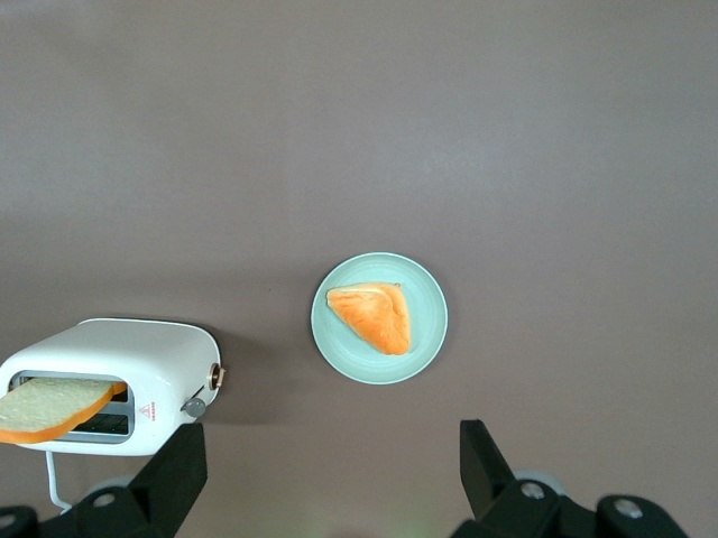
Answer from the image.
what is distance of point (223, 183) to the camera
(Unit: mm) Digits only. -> 630
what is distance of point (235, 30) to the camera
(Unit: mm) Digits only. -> 602
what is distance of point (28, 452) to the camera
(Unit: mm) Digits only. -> 688
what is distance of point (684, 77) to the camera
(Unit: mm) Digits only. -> 609
